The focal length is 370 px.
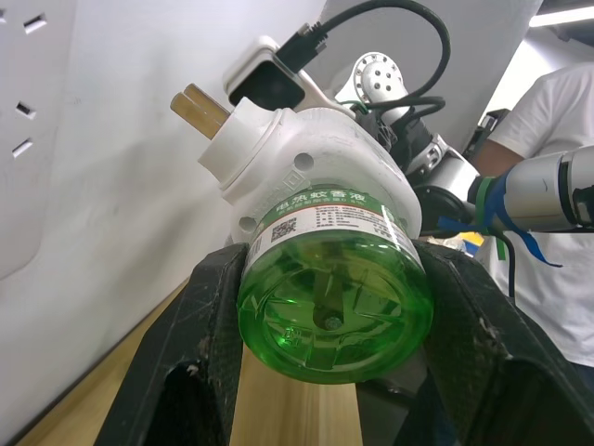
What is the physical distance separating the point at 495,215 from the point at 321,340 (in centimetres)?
27.9

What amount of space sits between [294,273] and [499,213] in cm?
28.7

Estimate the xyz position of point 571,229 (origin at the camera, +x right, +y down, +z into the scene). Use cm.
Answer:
(21.4, 0.6, 28.3)

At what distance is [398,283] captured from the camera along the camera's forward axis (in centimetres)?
7.6

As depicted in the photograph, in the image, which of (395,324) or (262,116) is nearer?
(395,324)

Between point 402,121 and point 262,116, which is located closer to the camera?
point 262,116

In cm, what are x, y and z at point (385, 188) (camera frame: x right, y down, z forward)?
(2.6, -1.0, 11.0)

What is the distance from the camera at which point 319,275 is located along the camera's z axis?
3.09 inches

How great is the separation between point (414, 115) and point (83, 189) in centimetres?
25.5

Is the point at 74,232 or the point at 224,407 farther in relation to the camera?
the point at 74,232

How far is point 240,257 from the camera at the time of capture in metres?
0.088

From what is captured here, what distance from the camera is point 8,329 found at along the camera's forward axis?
0.597 ft

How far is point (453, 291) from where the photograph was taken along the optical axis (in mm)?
71

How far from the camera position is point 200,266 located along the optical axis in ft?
0.263

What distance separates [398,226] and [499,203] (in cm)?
26.2

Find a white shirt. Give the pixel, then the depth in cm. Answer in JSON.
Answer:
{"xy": [548, 111], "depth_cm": 81.6}

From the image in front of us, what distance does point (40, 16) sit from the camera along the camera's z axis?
119 mm

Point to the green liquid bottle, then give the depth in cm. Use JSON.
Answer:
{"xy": [334, 297], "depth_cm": 8.1}

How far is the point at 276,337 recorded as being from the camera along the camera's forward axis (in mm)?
85
